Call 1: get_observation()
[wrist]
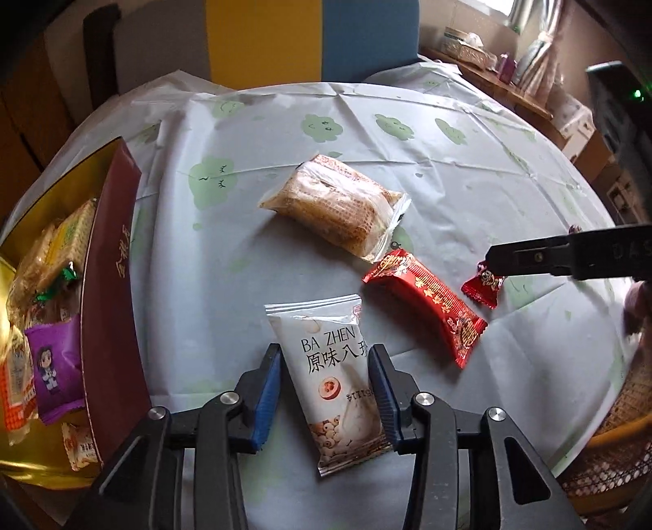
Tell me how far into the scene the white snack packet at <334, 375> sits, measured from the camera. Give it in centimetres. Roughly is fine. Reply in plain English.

Roughly 11 centimetres.

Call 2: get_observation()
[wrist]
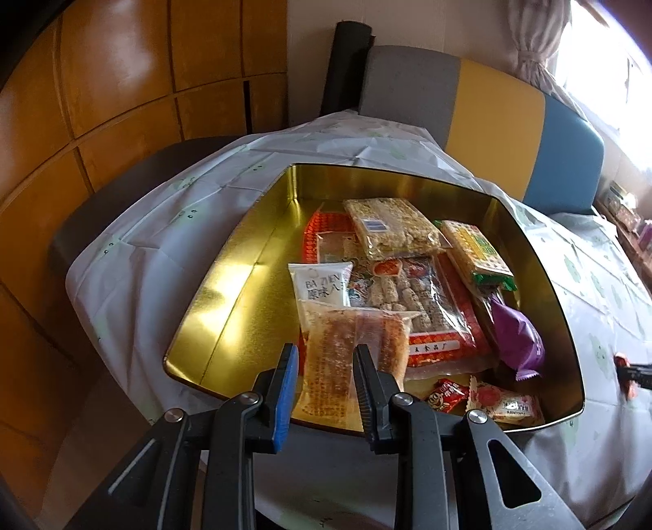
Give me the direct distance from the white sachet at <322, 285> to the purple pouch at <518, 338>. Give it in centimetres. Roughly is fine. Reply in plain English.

That's roughly 15 centimetres.

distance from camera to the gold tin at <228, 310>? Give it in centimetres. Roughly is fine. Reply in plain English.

19 centimetres or so.

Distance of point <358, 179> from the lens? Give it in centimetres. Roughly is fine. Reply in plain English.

The depth is 29 centimetres.

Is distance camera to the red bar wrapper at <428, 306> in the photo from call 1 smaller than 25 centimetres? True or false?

true

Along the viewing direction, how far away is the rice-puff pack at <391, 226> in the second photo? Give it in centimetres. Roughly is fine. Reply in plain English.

Close to 22 centimetres.

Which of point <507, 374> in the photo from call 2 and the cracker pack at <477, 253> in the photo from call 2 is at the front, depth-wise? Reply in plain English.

Point <507, 374> in the photo from call 2 sits closer.

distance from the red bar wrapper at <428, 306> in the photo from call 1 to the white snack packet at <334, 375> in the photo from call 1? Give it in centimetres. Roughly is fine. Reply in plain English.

They're about 6 centimetres apart.

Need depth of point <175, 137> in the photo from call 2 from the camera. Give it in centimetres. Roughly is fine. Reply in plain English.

Maybe 65 centimetres.

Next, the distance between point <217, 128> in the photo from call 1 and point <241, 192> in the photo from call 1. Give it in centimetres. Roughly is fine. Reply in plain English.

13 centimetres

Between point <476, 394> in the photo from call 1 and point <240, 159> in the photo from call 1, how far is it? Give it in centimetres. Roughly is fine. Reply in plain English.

That's roughly 26 centimetres.

